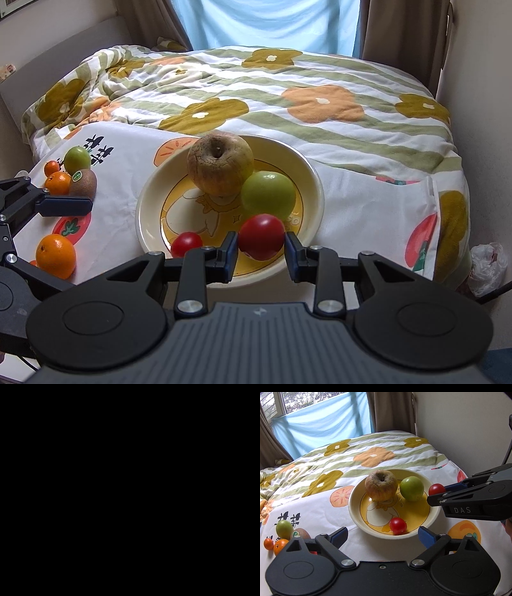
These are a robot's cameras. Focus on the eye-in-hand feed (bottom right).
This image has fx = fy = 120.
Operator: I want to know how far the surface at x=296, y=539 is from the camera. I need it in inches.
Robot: ~2.9 inches
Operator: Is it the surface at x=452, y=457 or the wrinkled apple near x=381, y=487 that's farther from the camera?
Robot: The surface at x=452, y=457
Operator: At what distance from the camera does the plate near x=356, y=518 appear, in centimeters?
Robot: ~22.6 centimeters
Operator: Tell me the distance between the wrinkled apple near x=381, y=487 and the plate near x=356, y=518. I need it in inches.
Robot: ~3.1 inches
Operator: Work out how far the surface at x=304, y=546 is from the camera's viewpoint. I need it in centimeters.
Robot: ~6.7 centimeters
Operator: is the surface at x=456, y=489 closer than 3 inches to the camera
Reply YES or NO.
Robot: NO
